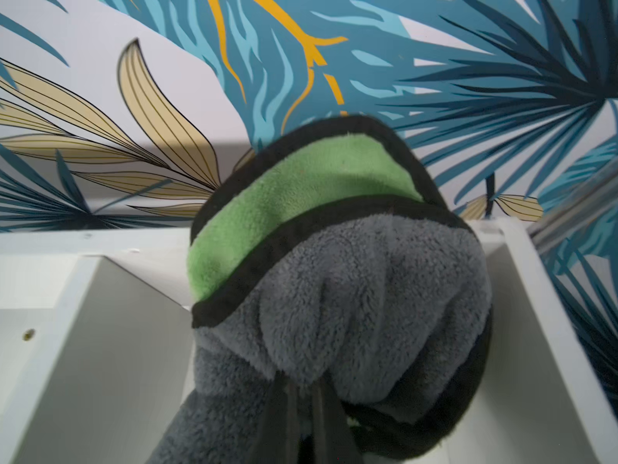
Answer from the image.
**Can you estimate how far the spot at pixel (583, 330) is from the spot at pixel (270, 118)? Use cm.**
That's roughly 62.0 centimeters.

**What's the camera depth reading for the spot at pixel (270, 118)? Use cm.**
The depth is 33.5 centimeters.

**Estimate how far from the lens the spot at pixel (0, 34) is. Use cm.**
Looks like 25.7 centimeters.

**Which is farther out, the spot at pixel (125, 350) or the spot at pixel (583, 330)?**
The spot at pixel (583, 330) is the farther one.

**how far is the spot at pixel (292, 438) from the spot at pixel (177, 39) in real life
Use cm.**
Around 33.0 centimeters.

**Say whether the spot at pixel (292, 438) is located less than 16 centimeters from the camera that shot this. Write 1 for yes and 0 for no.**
1

